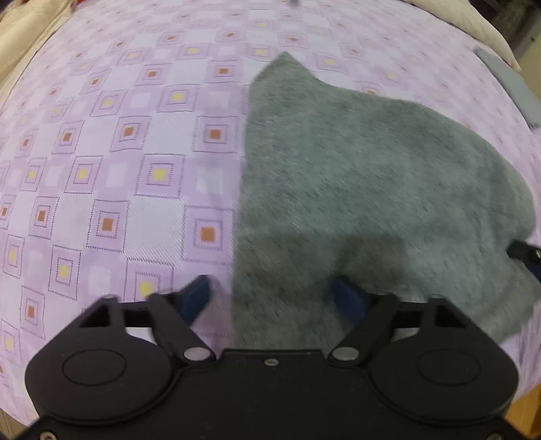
The distance between the lens and the bed seen at 101,152 is 170 millimeters.
From point 243,107 to the bed seen at 101,152 it is 128 millimeters.
From the camera's viewpoint, the closer of point 418,67 and point 115,196 is point 115,196.
Looking at point 92,253 and point 191,24, the one further back is point 191,24.
Relative to the camera, point 82,166 sits at a depth of 164 millimeters.
Measured from the camera, point 243,107 is 204 millimeters away.
